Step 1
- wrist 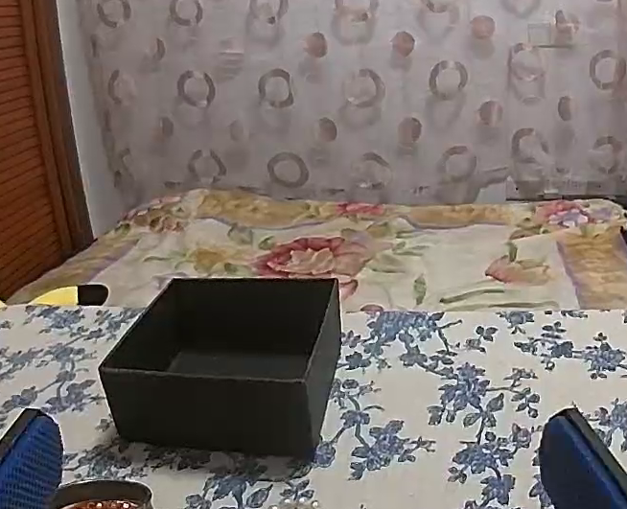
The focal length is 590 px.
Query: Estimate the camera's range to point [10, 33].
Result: about 4.0 feet
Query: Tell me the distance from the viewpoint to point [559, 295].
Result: about 3.5 feet
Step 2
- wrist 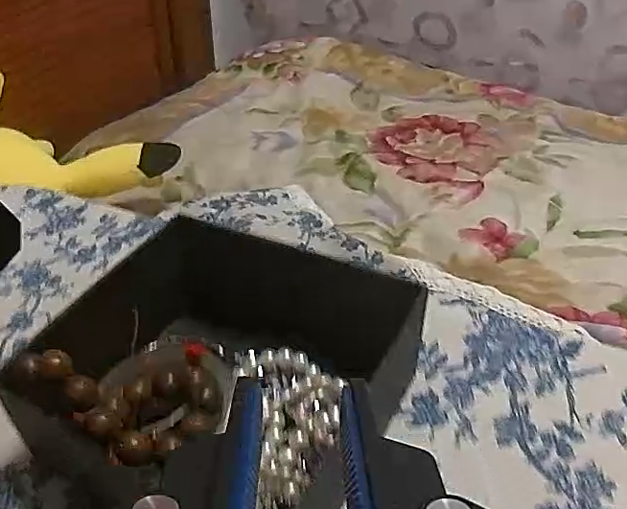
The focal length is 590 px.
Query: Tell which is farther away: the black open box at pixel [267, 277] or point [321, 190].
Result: point [321, 190]
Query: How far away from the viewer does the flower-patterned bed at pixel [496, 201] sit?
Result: about 3.1 feet
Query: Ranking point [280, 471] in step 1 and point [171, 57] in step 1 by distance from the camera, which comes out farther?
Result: point [171, 57] in step 1
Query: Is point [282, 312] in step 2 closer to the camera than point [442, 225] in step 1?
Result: yep
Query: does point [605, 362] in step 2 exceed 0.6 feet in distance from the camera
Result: yep
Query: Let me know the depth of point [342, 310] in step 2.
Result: about 0.8 feet
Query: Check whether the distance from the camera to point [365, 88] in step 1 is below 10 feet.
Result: yep
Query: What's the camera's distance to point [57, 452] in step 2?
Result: about 0.7 feet
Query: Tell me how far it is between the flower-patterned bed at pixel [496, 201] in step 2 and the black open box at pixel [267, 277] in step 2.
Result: about 2.4 feet
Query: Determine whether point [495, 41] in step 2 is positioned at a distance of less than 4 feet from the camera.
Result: nope
